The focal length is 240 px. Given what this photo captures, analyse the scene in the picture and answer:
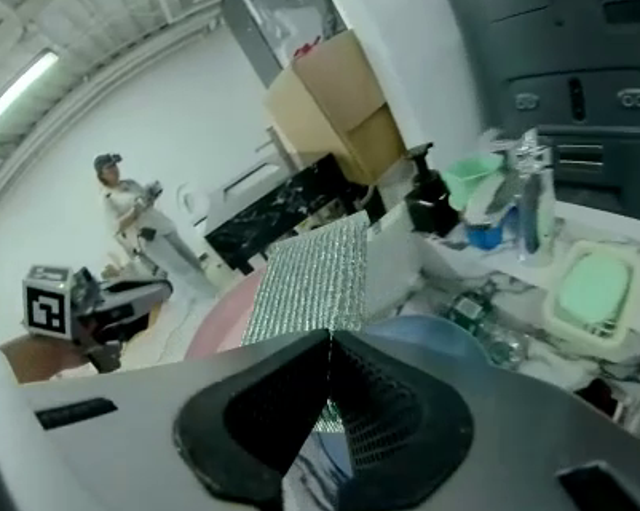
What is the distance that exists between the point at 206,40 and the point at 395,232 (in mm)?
3443

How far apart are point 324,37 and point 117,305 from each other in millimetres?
1656

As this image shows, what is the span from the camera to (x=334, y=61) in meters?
0.55

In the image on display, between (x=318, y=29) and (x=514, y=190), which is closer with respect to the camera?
(x=514, y=190)

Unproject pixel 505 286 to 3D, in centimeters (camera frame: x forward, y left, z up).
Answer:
(27.1, -24.0, -5.0)

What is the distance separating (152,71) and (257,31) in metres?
2.13

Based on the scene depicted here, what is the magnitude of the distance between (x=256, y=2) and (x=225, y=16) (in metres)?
0.44

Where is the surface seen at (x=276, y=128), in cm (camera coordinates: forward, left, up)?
(105.7, 21.8, 61.2)

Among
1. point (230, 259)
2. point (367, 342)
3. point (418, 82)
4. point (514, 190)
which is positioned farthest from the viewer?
point (230, 259)

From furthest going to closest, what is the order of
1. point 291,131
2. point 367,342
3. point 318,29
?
point 318,29 → point 291,131 → point 367,342

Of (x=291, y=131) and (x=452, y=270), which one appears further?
(x=291, y=131)

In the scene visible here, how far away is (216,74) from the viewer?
7.570 ft

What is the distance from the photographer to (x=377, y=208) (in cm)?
140.7

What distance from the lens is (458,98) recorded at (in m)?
0.64

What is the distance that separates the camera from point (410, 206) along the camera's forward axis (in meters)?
0.37

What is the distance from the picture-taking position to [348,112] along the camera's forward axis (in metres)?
0.62

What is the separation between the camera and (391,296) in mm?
445

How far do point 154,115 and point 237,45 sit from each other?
4.479 feet

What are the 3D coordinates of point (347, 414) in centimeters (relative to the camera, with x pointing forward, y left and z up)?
(10.6, -1.2, -7.5)

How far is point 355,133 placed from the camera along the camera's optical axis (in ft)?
2.27

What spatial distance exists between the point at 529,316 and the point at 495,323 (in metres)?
0.05

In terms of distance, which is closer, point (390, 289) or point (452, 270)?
point (452, 270)

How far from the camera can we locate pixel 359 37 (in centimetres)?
52.0
